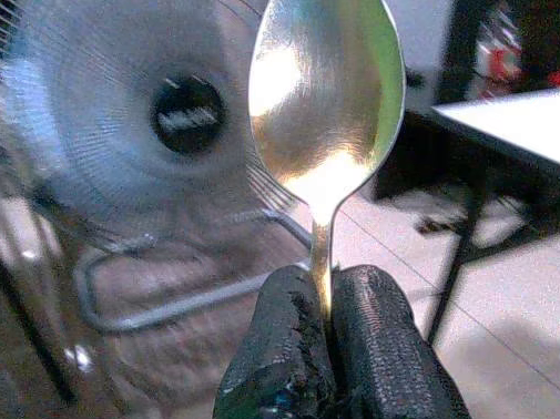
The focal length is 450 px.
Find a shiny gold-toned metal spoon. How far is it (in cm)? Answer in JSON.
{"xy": [323, 92], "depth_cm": 11.4}
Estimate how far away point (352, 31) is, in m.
0.111
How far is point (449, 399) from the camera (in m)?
0.061
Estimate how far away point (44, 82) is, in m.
0.499
